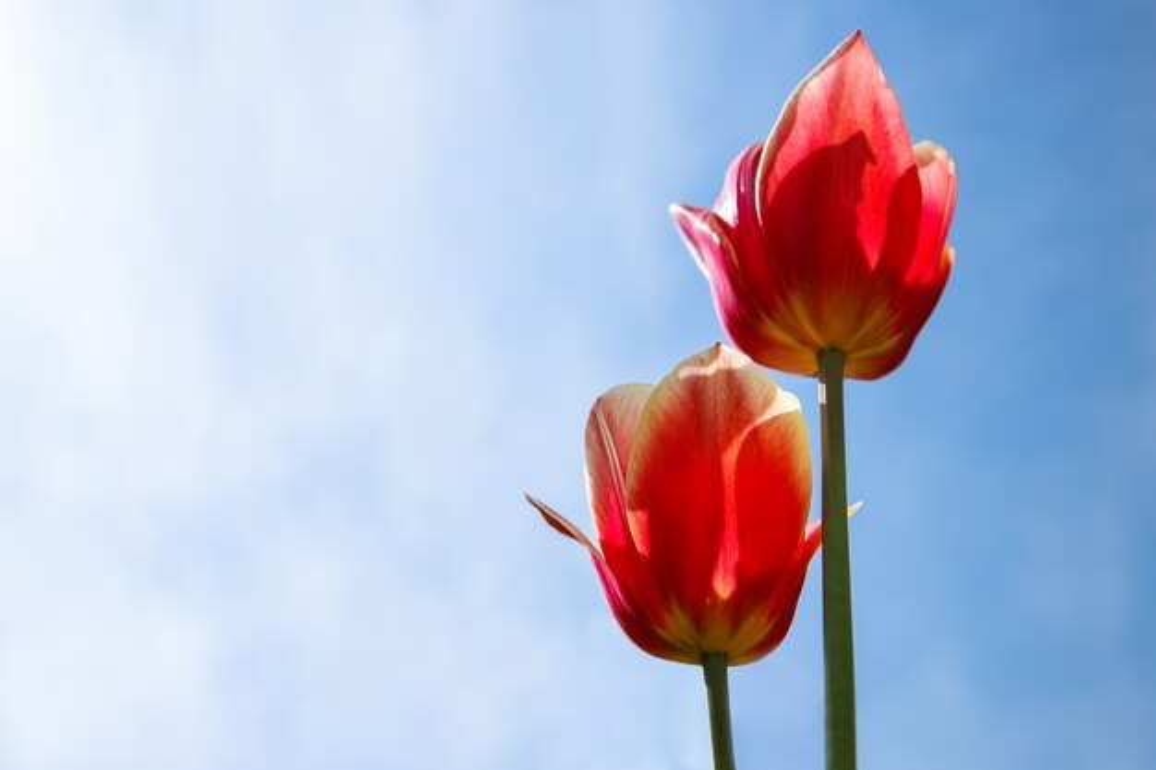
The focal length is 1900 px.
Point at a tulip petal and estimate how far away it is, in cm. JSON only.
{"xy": [833, 185], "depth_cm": 38.3}
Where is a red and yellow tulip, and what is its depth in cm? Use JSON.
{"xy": [700, 508], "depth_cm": 38.9}
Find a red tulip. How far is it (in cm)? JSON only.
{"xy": [830, 228], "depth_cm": 38.3}
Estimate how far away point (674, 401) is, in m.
0.392
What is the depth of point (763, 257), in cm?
39.4
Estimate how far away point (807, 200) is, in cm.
38.4
